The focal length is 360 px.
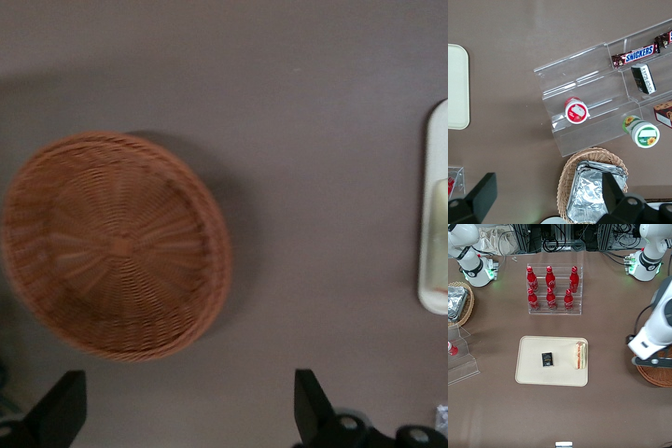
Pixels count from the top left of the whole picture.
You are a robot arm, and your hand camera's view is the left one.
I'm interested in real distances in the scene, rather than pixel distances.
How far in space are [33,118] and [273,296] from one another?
388 mm

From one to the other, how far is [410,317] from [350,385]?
0.431ft

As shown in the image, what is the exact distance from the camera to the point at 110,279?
1.639 feet

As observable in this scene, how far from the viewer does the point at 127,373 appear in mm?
555

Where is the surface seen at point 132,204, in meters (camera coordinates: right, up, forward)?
(-0.116, 0.024, 0.467)

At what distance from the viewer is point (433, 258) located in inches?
17.14

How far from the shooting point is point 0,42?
17.92 inches

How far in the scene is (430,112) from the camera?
0.40 m

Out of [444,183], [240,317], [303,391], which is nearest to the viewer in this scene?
[303,391]

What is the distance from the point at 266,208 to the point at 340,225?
0.10 metres

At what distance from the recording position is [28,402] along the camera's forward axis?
600mm

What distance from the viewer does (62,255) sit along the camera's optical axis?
0.50m

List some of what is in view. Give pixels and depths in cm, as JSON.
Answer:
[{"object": "reddish-brown basket", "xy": [112, 246], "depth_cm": 48.7}]

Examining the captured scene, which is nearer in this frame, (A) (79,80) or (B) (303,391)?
(B) (303,391)

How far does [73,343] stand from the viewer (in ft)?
1.59

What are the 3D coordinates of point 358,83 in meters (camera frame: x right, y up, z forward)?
(0.152, 0.159, 0.403)

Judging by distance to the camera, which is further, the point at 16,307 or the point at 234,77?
the point at 16,307

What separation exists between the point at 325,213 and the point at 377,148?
0.10m
